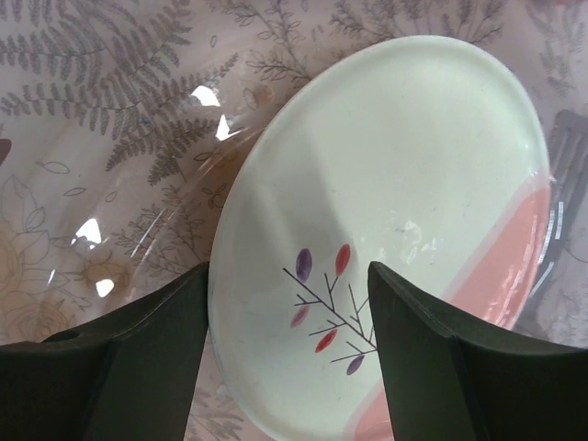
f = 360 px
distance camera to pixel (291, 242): 169 millimetres
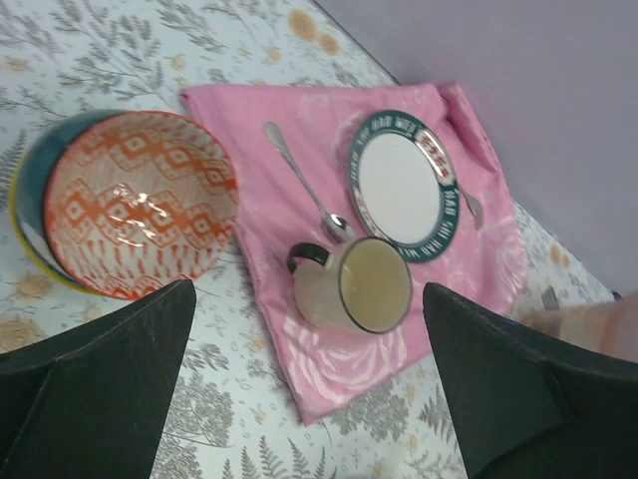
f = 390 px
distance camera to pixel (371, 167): 482 millimetres
